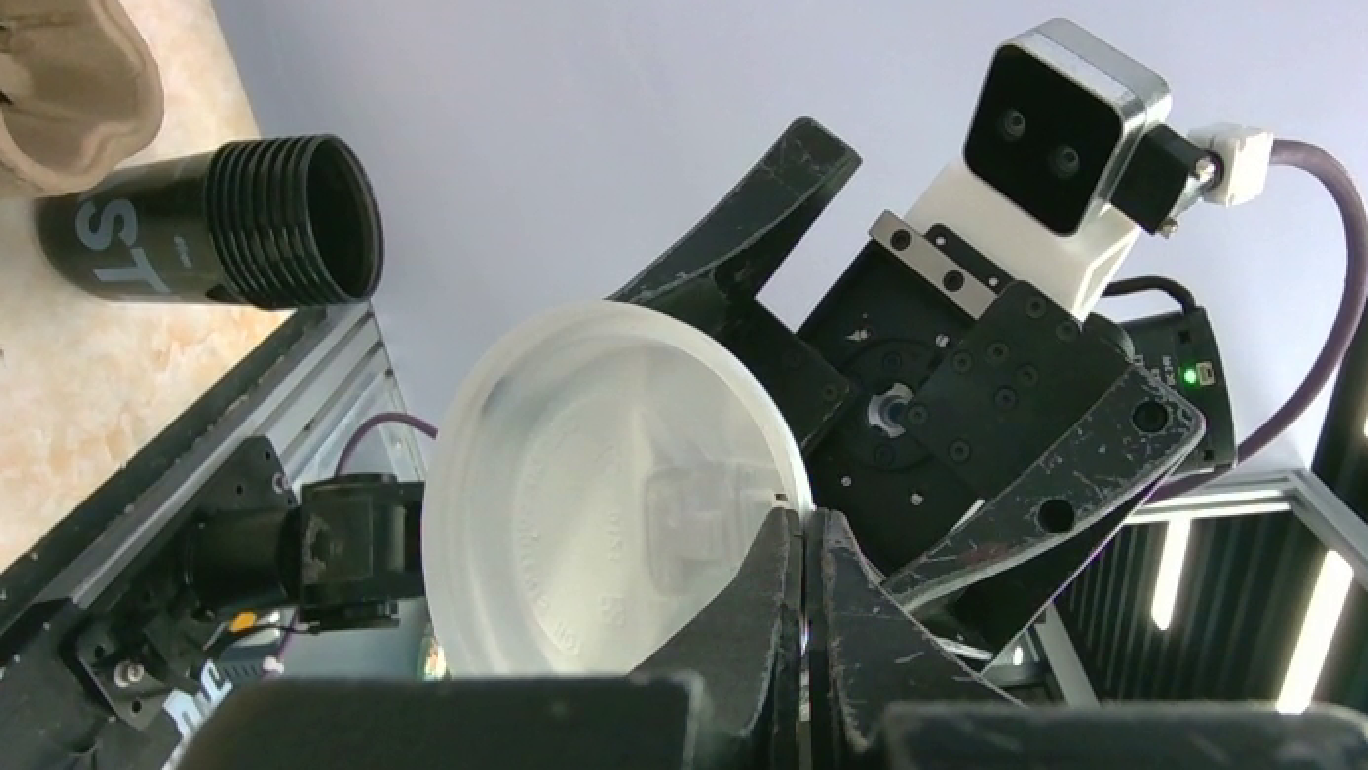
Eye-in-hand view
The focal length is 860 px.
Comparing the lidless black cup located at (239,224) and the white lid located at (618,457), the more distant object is the lidless black cup.
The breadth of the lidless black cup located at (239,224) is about 7.2 cm.
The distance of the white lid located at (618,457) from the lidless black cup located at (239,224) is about 35.7 cm.
